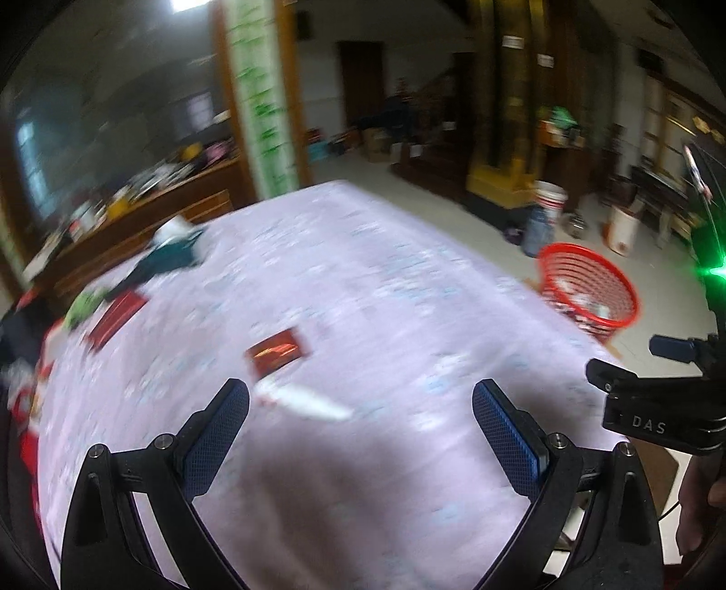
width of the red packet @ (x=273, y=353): 3.7 cm
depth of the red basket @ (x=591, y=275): 41.0 cm
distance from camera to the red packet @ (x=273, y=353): 30.6 cm
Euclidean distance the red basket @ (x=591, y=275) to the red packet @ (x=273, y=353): 57.3 cm
